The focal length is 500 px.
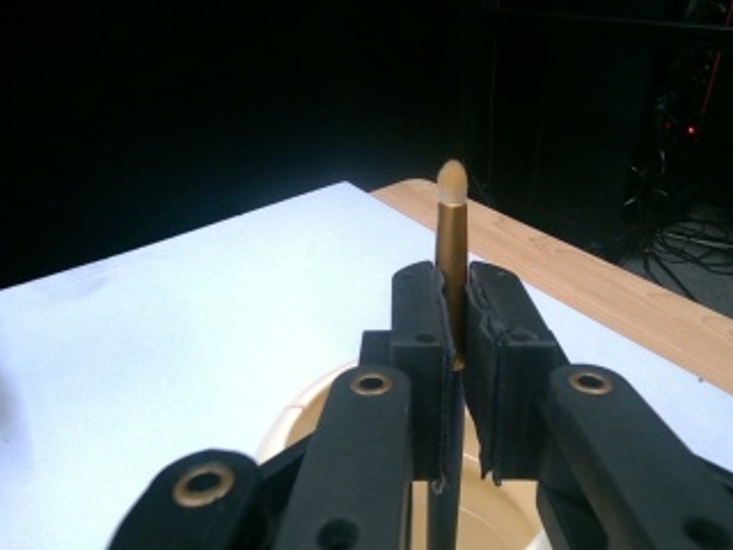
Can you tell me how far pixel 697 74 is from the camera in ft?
5.27

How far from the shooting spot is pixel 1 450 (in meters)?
0.29

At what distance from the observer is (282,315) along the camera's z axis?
366mm

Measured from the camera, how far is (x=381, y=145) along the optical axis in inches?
47.66

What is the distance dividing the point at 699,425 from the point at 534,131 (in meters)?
1.42

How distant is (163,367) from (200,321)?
0.05 metres

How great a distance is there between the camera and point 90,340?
363mm

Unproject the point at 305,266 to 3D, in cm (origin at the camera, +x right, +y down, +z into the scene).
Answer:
(-4.9, -0.7, 41.9)

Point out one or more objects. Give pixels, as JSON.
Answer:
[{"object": "stick", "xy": [452, 225]}]

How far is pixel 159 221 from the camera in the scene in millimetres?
946

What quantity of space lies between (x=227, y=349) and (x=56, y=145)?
2.182ft

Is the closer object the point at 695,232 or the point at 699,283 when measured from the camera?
the point at 699,283

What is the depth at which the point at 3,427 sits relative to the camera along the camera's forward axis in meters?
0.30

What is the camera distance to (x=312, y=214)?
0.50 metres

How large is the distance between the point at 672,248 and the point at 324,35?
1391 mm

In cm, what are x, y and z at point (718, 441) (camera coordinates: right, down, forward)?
(18.2, 8.6, 24.1)

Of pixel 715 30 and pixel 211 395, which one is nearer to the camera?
pixel 211 395

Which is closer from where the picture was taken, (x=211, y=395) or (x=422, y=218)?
(x=211, y=395)
